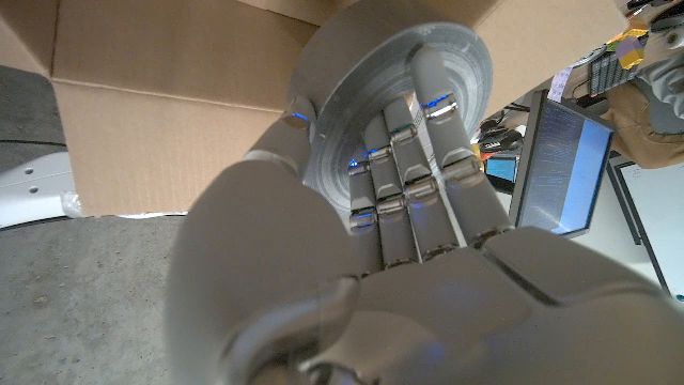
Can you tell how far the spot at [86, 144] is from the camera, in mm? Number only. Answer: 196
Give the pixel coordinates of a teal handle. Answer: Not in the image.
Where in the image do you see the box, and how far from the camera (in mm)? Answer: [160, 139], 219 mm
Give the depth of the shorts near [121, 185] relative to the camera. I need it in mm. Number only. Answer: Not in view.
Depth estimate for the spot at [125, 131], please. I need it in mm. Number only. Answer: 206
